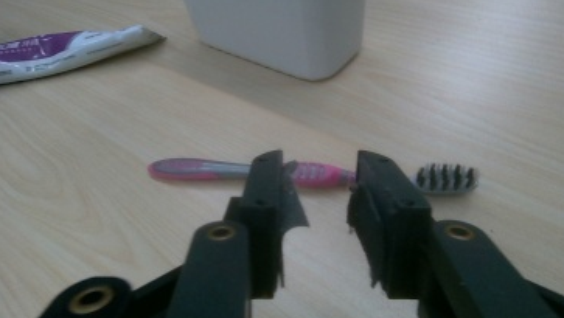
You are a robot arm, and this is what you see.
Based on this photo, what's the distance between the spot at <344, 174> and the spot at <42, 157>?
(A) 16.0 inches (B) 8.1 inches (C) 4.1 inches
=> B
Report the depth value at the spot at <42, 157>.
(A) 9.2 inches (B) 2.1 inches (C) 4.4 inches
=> A
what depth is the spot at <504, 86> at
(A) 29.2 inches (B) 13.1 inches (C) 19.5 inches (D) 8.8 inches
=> D
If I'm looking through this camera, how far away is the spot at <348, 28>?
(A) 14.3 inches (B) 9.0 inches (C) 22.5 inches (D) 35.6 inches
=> B
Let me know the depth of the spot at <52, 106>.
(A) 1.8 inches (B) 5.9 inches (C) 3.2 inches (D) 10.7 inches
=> D
